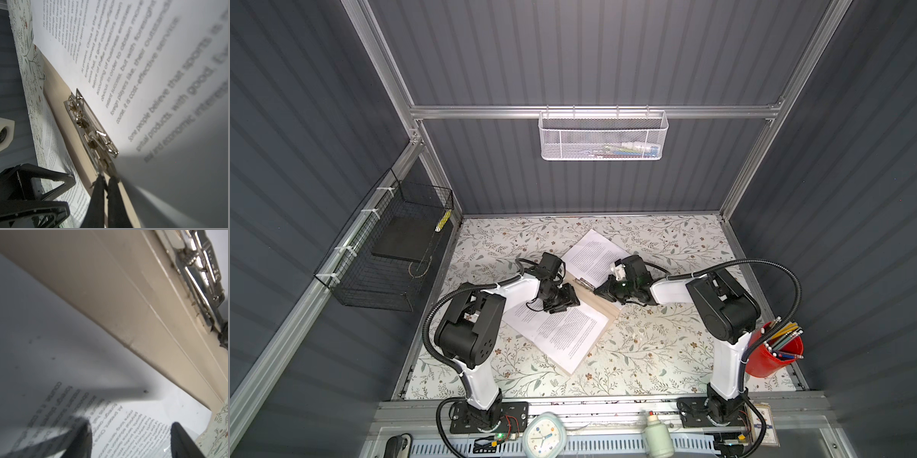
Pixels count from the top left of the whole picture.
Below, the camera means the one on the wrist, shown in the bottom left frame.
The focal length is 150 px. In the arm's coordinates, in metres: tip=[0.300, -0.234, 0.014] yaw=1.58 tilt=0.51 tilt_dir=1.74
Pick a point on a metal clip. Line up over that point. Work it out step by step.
Metal clip: pixel (195, 261)
Spot straight below the gripper: (124, 425)
Gap right in the picture: about 0.041 m
Gap up in the picture: about 0.090 m
Picture right, in the arm's axes = (cos(yaw), sin(yaw)) = (cos(1.58), sin(1.58)) = (-0.009, 1.000)
Picture up, in the arm's axes = (-sin(yaw), cos(yaw)) = (-1.000, -0.009)
Move = gap right * picture right + gap up * picture up = 0.041 * (-0.009, 1.000) + 0.090 * (-1.000, -0.009) = (-0.090, 0.040) m
New position = tip + move = (0.300, -0.234) + (-0.090, 0.040) = (0.210, -0.194) m
Distance to move = sqrt((-0.090)^2 + 0.040^2) = 0.098 m
Lined up before moving (within 0.02 m)? 0.098 >= 0.02, so no
